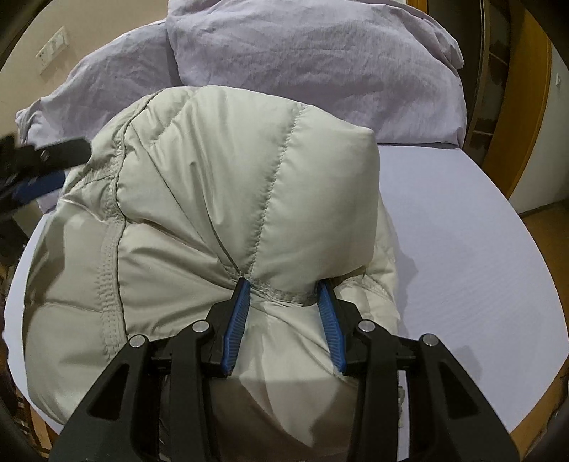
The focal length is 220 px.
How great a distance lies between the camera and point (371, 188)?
0.10 meters

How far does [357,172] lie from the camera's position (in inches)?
3.67

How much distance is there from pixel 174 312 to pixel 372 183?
0.398ft

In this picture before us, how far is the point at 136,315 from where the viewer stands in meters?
0.10

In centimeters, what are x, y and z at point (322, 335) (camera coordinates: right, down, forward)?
(1.7, 4.8, 9.2)

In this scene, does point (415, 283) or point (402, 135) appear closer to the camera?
point (415, 283)

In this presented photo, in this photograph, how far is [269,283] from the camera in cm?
11.2

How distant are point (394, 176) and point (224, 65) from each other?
306 mm

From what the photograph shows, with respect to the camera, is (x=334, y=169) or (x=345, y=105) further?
(x=345, y=105)

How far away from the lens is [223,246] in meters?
0.11

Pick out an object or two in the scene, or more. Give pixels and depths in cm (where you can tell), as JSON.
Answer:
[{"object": "wall socket plate", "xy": [53, 50]}, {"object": "lilac bed sheet", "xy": [462, 256], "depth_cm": 18.3}]

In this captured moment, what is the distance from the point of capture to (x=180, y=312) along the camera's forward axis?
0.10m

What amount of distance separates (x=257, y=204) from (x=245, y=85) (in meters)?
0.28

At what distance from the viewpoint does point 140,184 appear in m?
0.11

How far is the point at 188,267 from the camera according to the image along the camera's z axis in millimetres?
108

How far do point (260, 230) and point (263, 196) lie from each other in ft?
0.05

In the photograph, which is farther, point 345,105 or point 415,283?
point 345,105

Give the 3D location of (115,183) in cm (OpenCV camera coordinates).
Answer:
(-11.2, -3.1, 11.0)
